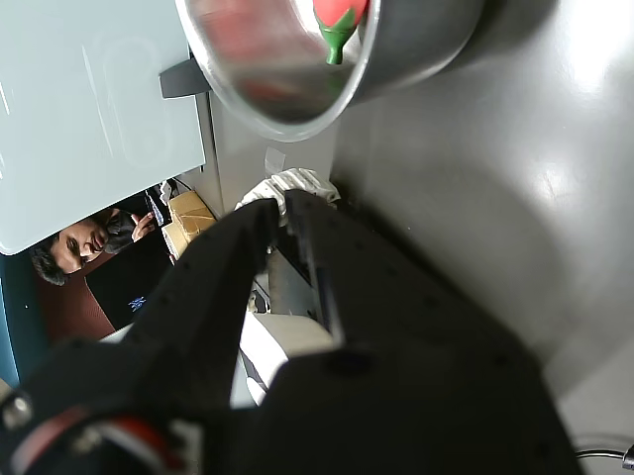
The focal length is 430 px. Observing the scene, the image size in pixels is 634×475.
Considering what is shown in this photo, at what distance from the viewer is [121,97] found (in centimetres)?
48.3

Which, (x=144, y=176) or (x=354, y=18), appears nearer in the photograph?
(x=354, y=18)

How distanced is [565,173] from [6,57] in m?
0.55

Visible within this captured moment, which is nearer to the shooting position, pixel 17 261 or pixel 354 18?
pixel 354 18

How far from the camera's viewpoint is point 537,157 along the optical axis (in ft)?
0.68

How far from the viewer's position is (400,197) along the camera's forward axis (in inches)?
12.98

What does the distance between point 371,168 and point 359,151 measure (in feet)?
0.06

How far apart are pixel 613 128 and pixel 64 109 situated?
0.55 metres

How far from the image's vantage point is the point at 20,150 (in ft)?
1.42

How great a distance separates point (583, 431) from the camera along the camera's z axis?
9.20 inches

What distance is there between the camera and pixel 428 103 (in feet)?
0.85

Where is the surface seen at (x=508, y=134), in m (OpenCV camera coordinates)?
(0.116, -0.062, 0.218)

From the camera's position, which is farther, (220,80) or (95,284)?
(95,284)

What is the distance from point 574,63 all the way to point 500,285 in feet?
0.54

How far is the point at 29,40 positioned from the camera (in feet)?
1.16

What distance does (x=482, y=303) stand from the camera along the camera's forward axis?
0.29 metres

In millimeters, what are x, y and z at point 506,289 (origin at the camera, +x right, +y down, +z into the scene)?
(138, 34, 269)

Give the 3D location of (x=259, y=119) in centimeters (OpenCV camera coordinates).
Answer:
(-2.9, -7.3, 24.9)

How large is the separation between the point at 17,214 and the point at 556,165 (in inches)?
24.09

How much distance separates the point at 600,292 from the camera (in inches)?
7.83

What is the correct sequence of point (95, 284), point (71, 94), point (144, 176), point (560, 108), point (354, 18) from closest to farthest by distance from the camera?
1. point (560, 108)
2. point (354, 18)
3. point (71, 94)
4. point (144, 176)
5. point (95, 284)

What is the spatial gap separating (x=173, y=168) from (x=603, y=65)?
0.57 m

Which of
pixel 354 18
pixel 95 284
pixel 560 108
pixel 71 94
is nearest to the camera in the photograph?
pixel 560 108
